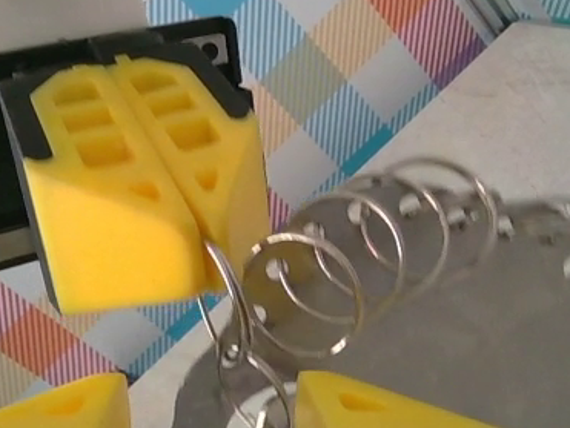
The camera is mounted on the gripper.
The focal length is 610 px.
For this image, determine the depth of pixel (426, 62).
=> 0.848 metres
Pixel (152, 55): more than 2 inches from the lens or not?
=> yes
